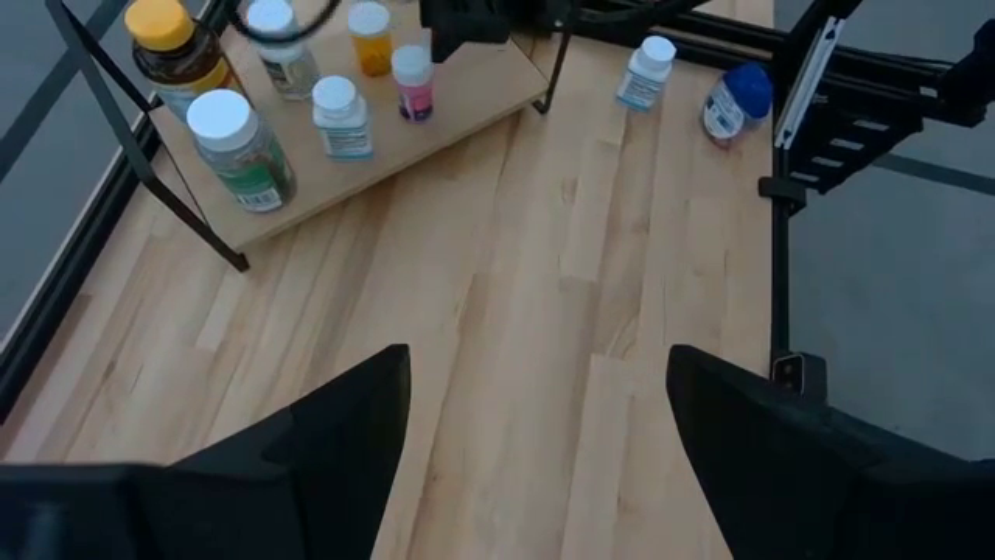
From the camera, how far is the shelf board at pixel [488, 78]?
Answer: It's about 59.1cm away.
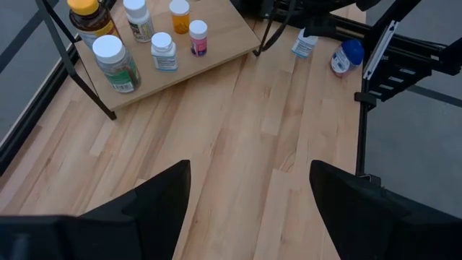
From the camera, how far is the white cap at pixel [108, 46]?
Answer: It's about 40.7cm away.
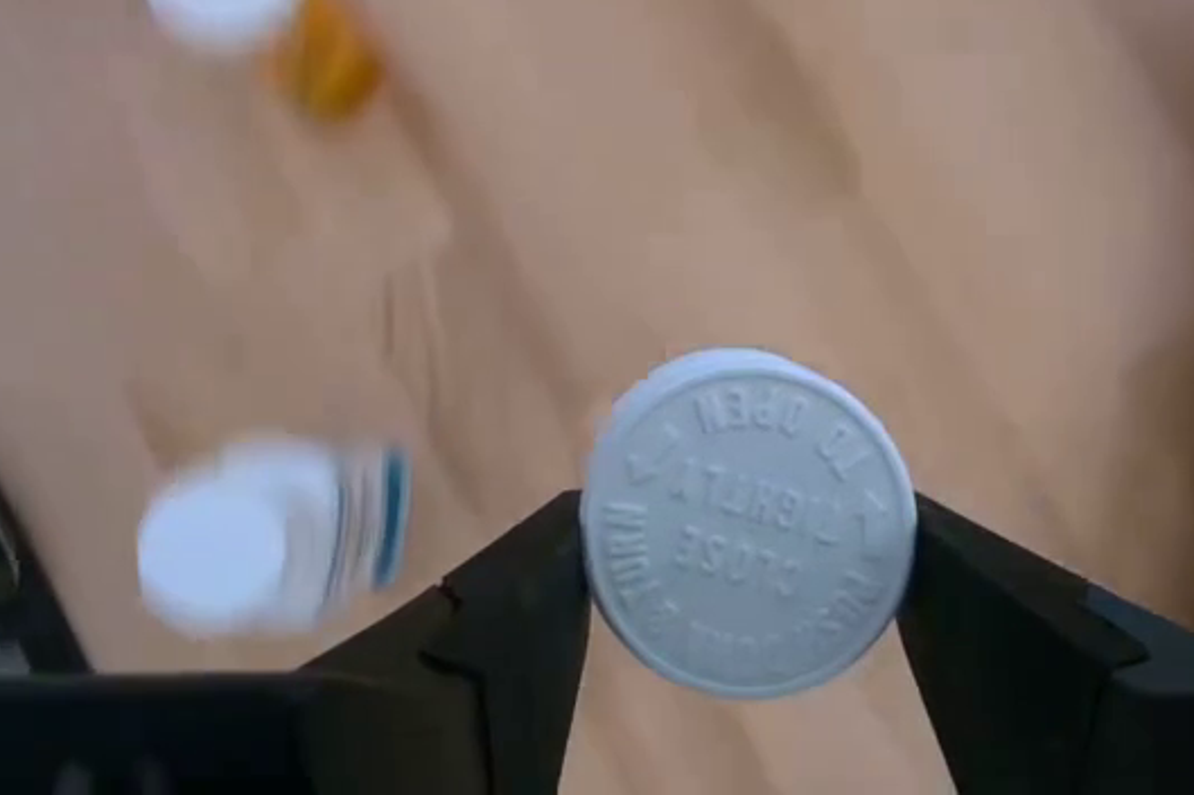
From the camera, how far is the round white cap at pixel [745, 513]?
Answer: It's about 9.0cm away.
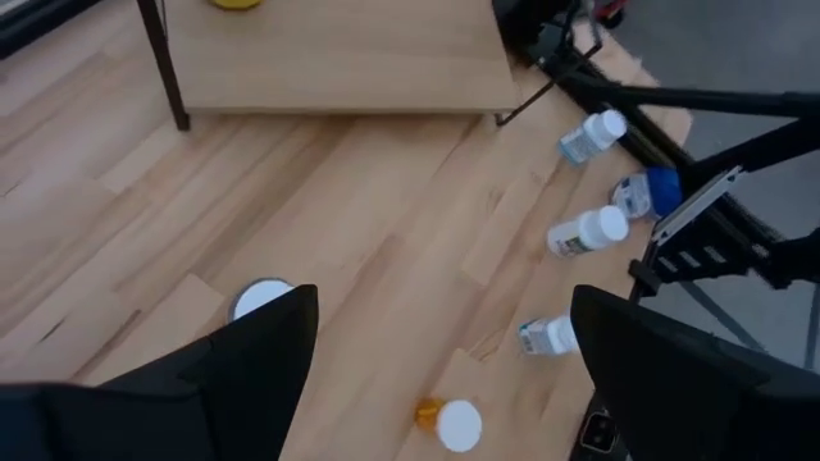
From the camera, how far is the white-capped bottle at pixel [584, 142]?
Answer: It's about 58.8cm away.
